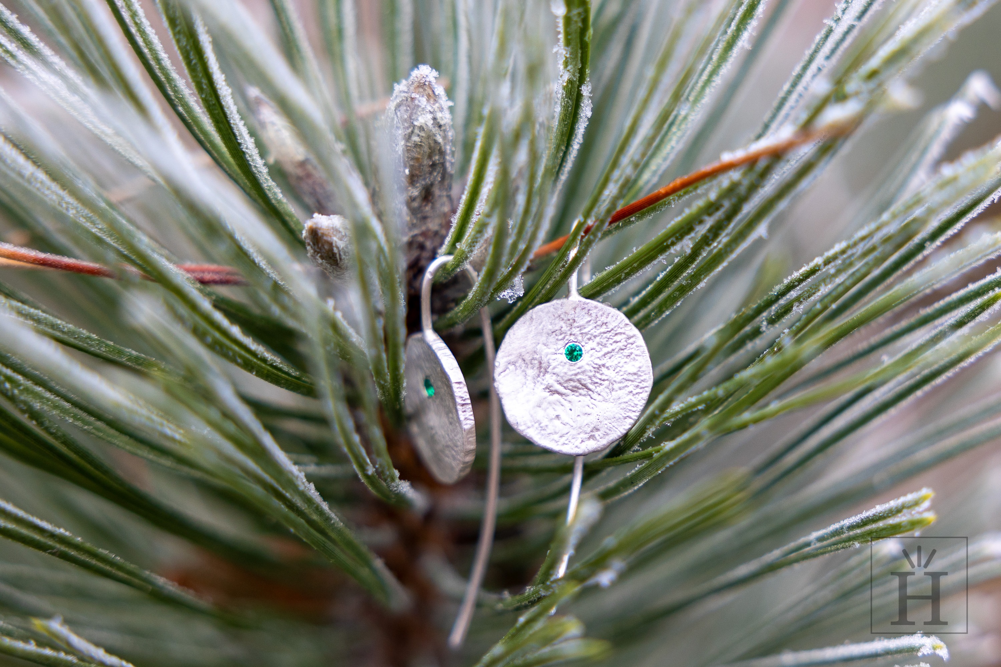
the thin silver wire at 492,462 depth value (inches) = 3.0
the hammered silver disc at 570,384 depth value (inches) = 2.8
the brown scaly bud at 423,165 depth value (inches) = 2.8
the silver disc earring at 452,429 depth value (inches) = 2.8
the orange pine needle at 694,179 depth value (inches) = 2.5
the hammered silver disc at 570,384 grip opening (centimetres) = 1.3
